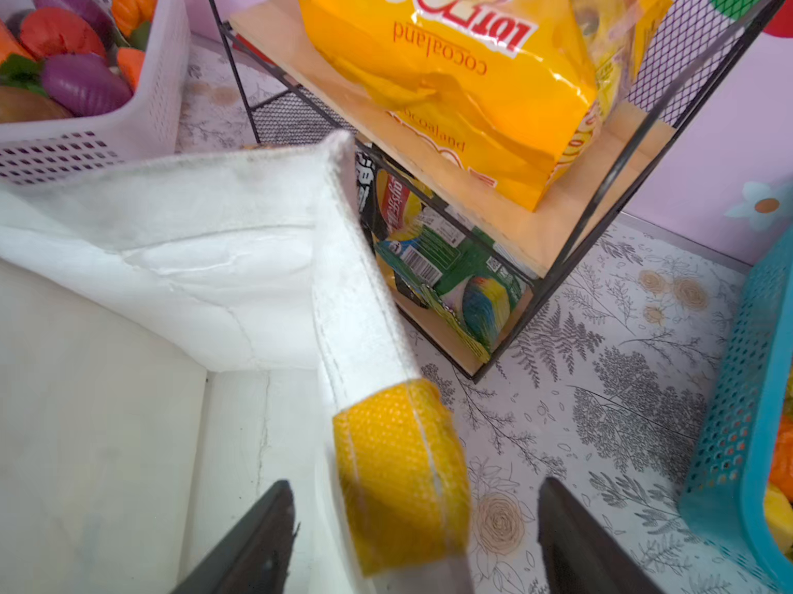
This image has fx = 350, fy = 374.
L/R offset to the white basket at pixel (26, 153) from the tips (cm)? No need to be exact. 33 centimetres left
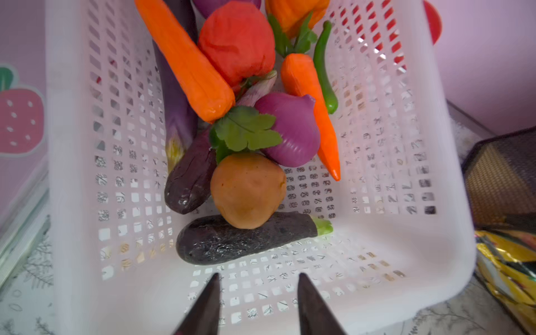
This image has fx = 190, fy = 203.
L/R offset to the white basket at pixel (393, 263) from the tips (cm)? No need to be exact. 11 centimetres right
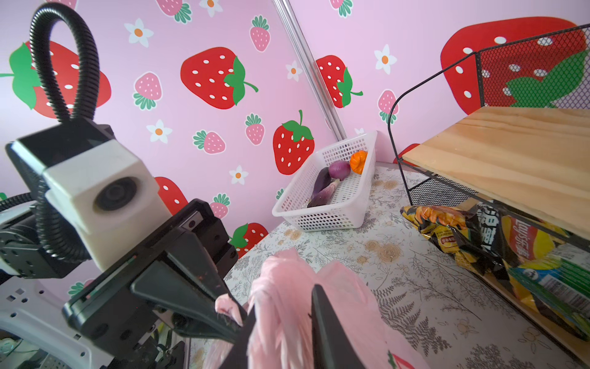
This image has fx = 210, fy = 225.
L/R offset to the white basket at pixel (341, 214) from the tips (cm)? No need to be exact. 12 centimetres right
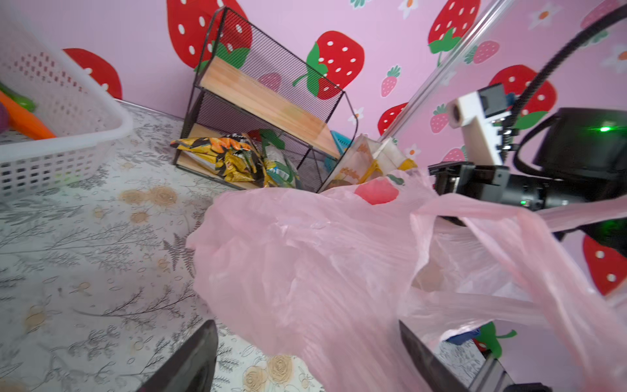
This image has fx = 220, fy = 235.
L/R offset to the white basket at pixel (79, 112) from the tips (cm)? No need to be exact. 31 centimetres left
